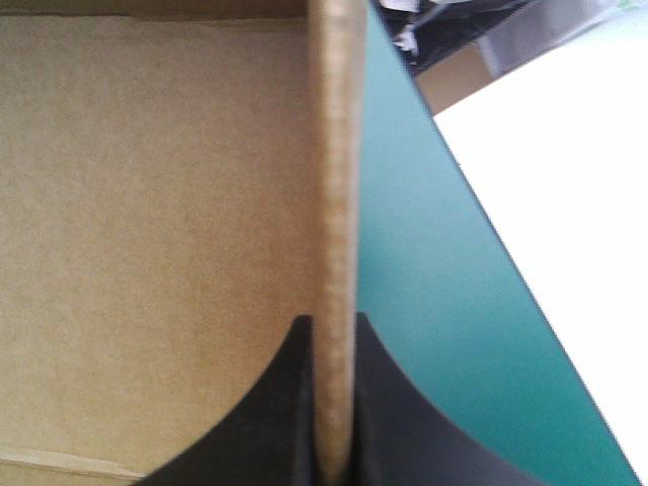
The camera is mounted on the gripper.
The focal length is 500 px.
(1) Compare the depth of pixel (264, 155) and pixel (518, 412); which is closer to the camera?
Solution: Of pixel (264, 155) and pixel (518, 412), nearest the camera position is pixel (264, 155).
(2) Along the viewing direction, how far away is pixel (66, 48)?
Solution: The camera is separated from pixel (66, 48) by 165 mm.
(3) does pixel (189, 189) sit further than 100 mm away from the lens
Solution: Yep.
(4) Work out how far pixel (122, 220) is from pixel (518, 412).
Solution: In the real scene, pixel (122, 220) and pixel (518, 412) are separated by 230 mm, point to point.
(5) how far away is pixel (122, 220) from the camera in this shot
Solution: Looking through the camera, pixel (122, 220) is about 173 mm away.
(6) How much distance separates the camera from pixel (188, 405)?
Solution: The z-distance from the camera to pixel (188, 405) is 187 mm.
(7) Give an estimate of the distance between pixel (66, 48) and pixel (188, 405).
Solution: Straight-line distance, pixel (66, 48) to pixel (188, 405): 132 mm.
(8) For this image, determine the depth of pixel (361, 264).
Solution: Along the camera's viewing axis, pixel (361, 264) is 271 mm out.
